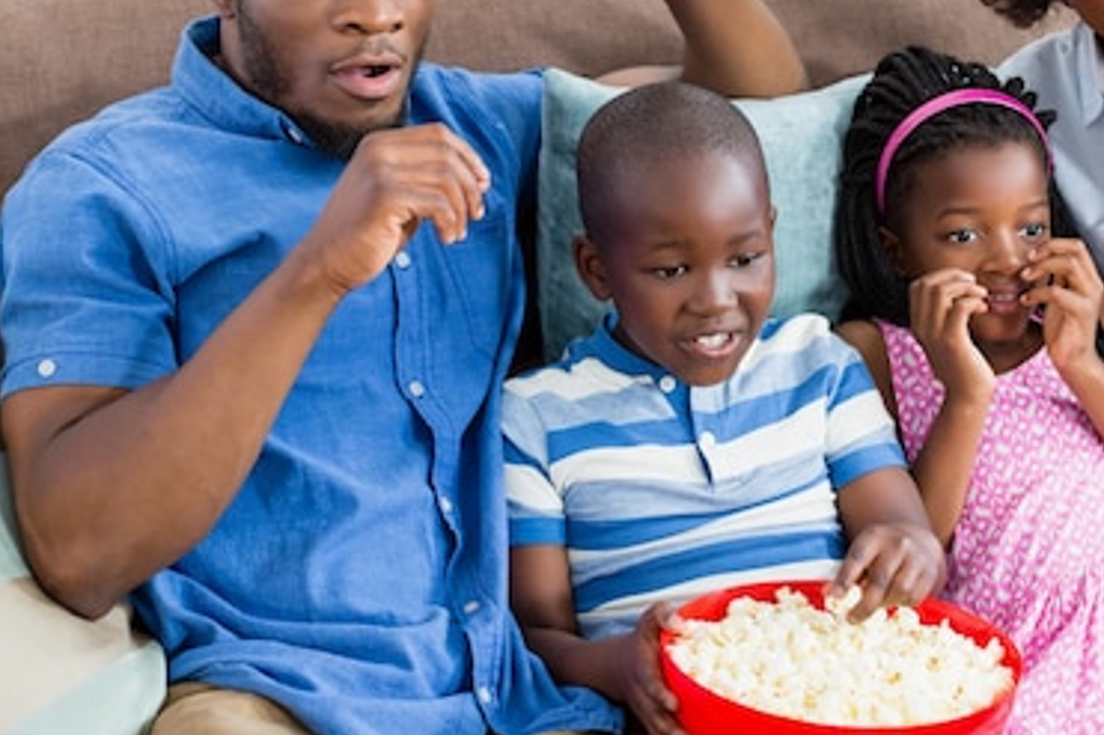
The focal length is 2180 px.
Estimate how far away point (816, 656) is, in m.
1.556
